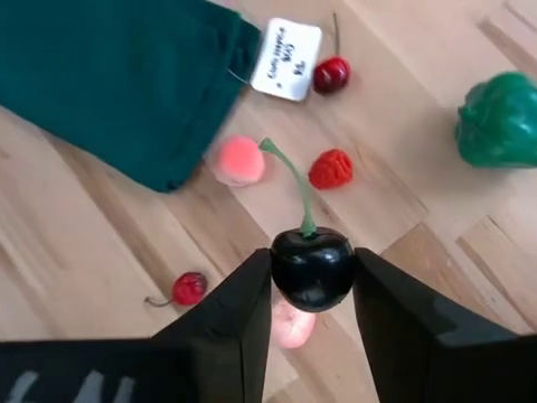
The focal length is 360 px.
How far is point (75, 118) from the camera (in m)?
0.256
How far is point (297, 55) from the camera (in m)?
0.230
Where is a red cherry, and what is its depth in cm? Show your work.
Pixel: (331, 76)
Edge pixels: (313, 75), (349, 75)
Span in pixels = 349 - 313 = 36 px
Physical span ≈ 2.1 cm
Distance from the camera = focal length × physical span / span in pixels = 360 × 2.1 / 36 = 21.0 cm
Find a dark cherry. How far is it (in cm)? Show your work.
Pixel: (313, 259)
Edge pixels: (312, 234), (316, 311)
Span in pixels = √((316 - 312)² + (311 - 234)²) = 77 px
Physical span ≈ 2.2 cm
Distance from the camera = focal length × physical span / span in pixels = 360 × 2.2 / 77 = 10.3 cm
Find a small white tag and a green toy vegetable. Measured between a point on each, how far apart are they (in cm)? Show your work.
Small white tag: pixel (281, 80), depth ≈ 23.1 cm
Green toy vegetable: pixel (515, 128), depth ≈ 17.0 cm
Offset in the image plane ≈ 11.9 cm
Depth offset = 23.1 - 17.0 = 6.1 cm
Total distance = √(offset in the image plane² + depth offset²) = √(11.9² + 6.1²) = 13.4 cm
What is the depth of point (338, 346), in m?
0.235
